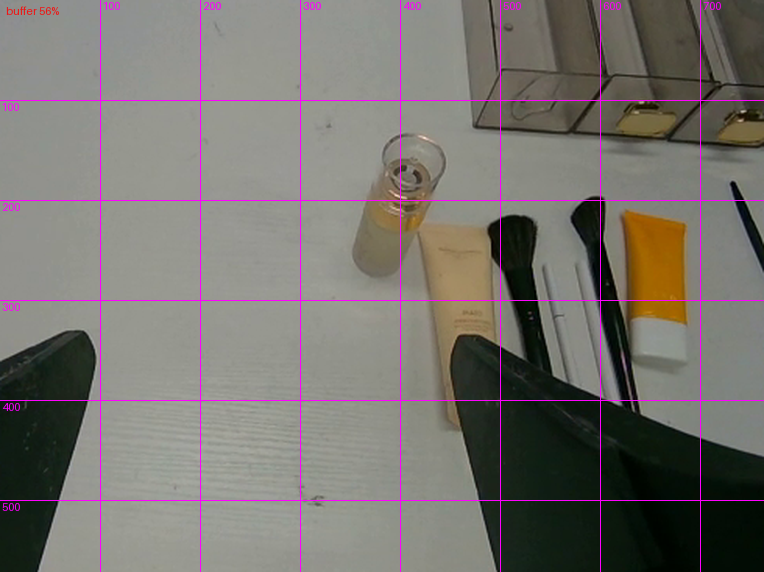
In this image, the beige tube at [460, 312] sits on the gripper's right.
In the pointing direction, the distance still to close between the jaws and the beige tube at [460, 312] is 15 cm.
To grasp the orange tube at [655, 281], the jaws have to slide right.
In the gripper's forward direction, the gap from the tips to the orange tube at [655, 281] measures 18 cm.
